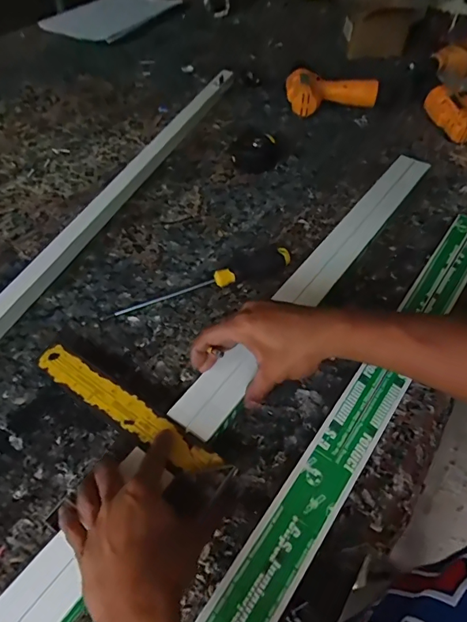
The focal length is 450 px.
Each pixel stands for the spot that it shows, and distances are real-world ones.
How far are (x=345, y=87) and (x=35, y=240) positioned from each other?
0.616 m

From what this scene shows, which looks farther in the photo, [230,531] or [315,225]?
[315,225]

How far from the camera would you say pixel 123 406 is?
1.479 ft

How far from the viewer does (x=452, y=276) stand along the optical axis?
1.839 feet

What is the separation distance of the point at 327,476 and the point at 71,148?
2.272 feet

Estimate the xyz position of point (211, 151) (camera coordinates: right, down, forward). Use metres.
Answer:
(-0.038, -0.283, 0.797)

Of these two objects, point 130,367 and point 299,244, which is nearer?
point 130,367

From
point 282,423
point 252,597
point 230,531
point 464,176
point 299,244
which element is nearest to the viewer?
point 252,597

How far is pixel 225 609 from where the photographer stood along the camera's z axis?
34.4 cm

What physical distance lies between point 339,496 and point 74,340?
0.337m

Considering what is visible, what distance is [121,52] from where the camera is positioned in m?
1.021

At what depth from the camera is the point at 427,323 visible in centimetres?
39.4

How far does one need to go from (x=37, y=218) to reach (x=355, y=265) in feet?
1.541

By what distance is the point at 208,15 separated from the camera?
117.9 centimetres

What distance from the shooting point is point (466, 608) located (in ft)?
0.945

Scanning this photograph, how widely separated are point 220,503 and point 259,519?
39 millimetres

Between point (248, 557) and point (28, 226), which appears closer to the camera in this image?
point (248, 557)

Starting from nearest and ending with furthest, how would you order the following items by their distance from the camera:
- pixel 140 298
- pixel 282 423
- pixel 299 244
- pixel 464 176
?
1. pixel 282 423
2. pixel 140 298
3. pixel 299 244
4. pixel 464 176

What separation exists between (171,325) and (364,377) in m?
0.233

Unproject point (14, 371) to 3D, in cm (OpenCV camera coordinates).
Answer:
(-24.7, 6.8, 50.4)

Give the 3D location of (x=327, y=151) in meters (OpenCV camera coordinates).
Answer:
(0.170, -0.288, 0.808)

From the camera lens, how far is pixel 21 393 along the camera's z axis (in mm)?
487

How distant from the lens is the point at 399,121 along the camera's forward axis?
827 millimetres
